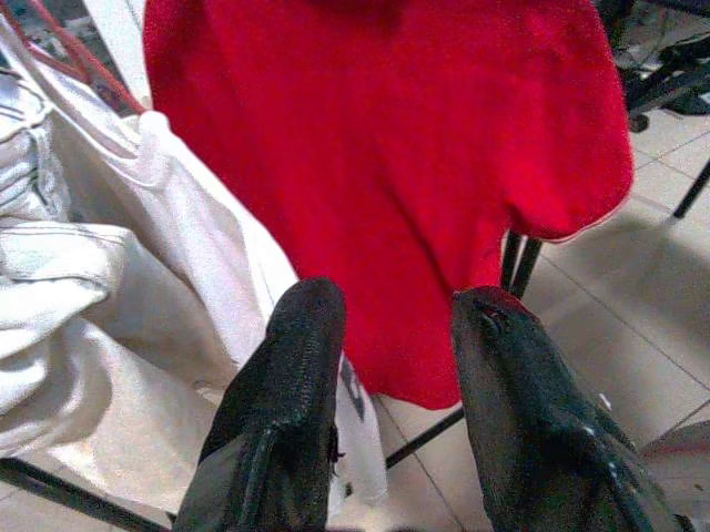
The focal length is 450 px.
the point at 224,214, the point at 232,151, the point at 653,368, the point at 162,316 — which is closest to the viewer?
the point at 224,214

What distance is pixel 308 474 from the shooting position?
66 mm

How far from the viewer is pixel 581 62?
1.023 feet

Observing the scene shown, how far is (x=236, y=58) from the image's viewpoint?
366 mm

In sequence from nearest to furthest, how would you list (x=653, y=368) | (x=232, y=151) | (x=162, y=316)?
1. (x=162, y=316)
2. (x=232, y=151)
3. (x=653, y=368)

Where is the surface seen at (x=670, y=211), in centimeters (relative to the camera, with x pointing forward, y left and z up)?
(114.2, -78.3, 13.9)

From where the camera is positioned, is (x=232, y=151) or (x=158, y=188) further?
(x=232, y=151)

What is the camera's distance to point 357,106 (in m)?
0.370

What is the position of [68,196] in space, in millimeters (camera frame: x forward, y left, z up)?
(265, 173, 41)

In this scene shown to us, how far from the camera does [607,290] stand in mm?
1006

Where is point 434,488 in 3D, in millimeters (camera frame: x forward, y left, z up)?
(783, -127, -386)

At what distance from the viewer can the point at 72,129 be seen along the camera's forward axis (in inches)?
10.48

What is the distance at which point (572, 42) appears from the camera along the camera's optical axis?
0.998 feet

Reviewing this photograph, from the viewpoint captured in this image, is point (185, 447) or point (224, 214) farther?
point (185, 447)

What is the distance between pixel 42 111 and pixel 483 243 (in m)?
0.344

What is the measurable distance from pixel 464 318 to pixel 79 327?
8.35 inches

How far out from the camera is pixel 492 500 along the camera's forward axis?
73mm

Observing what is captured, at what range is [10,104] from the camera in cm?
24.6

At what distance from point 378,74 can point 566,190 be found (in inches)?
7.01

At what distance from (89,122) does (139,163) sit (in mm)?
43

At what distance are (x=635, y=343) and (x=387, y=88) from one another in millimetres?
839

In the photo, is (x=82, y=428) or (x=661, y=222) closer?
(x=82, y=428)

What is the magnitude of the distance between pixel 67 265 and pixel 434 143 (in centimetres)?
27.5
